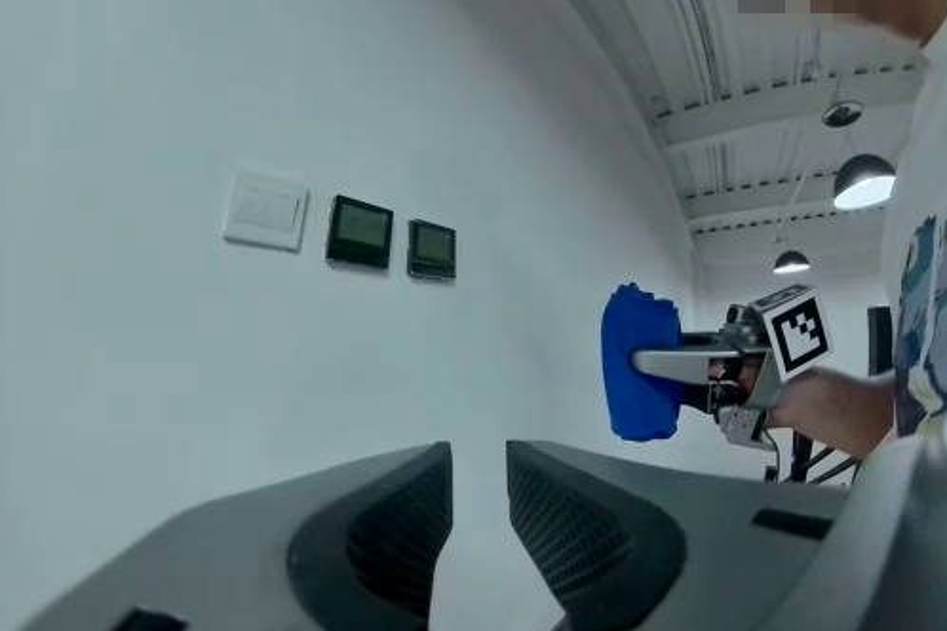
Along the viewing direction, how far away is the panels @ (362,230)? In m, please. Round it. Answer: ~0.38 metres.
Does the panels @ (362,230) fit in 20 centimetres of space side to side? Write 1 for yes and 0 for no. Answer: 1
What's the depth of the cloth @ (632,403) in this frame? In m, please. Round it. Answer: ~0.25 metres.
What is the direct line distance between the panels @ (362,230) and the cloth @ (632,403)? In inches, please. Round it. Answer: ~16 inches.
